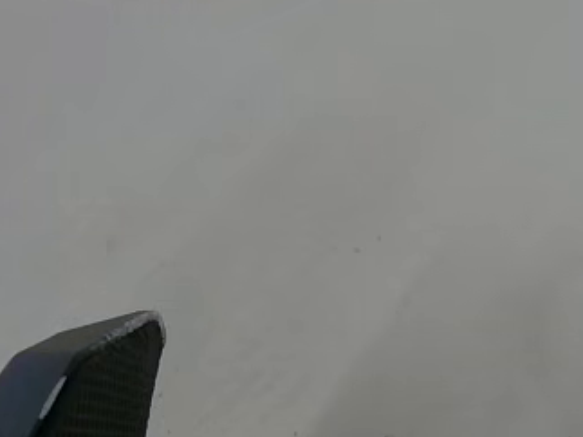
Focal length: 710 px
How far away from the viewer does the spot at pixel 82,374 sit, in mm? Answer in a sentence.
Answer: In camera coordinates, the spot at pixel 82,374 has a depth of 72 mm.
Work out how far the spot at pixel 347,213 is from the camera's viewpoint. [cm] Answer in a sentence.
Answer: The z-distance from the camera to the spot at pixel 347,213 is 16.5 cm.
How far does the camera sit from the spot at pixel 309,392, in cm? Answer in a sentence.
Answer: The spot at pixel 309,392 has a depth from the camera of 14.1 cm.
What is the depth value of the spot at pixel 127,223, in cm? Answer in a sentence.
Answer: The spot at pixel 127,223 appears at a camera distance of 18.3 cm.
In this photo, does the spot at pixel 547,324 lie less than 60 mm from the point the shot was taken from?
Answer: No.
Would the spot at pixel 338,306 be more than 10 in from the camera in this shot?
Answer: No.
